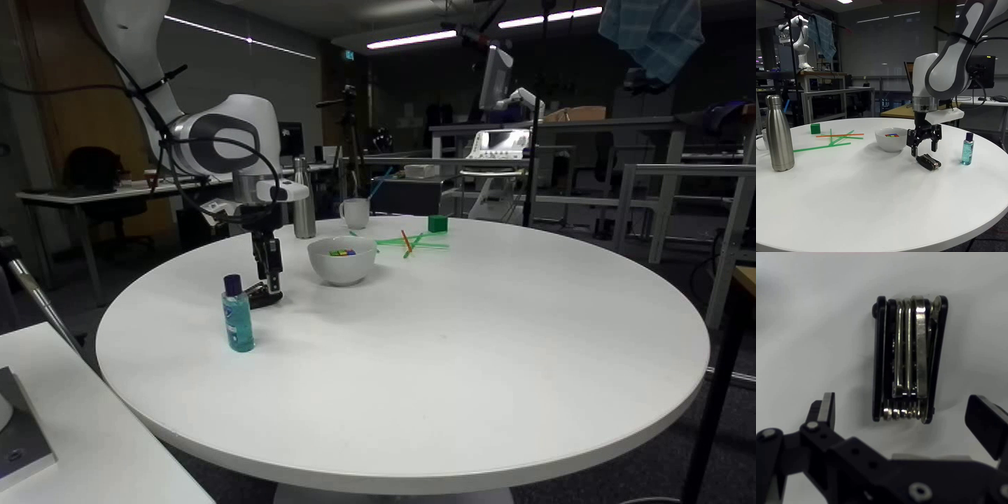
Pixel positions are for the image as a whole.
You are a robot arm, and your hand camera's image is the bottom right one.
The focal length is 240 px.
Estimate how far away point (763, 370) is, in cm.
19.1
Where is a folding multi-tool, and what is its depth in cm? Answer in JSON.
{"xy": [908, 356], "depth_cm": 15.1}
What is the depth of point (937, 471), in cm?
8.4
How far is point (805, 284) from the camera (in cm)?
16.8
